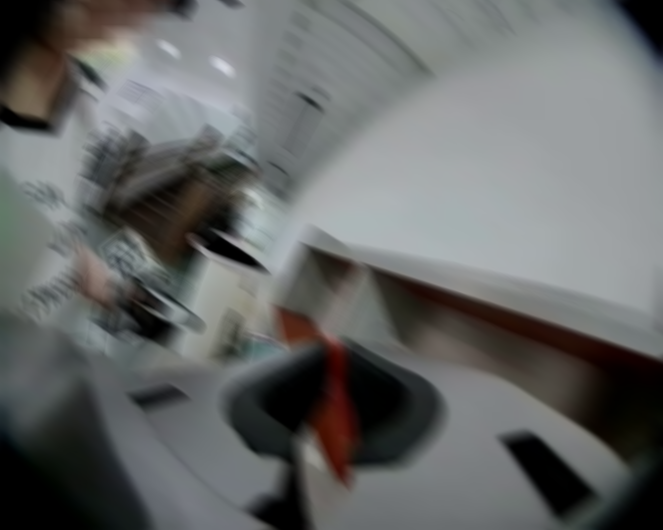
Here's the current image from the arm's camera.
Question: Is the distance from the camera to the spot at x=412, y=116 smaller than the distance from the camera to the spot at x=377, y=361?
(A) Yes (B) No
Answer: B

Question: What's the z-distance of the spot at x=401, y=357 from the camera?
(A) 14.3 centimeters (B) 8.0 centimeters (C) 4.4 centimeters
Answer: B

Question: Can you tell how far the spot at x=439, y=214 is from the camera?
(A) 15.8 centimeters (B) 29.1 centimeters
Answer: B

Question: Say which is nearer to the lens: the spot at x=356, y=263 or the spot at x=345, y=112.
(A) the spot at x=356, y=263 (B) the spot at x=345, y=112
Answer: A

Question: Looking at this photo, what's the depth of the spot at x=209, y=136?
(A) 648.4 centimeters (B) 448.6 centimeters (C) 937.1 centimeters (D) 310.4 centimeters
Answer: D

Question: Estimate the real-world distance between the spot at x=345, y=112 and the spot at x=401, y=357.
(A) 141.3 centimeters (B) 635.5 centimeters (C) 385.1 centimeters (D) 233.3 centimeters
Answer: D

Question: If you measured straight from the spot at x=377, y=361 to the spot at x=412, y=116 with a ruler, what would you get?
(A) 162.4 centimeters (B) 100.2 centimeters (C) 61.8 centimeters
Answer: B

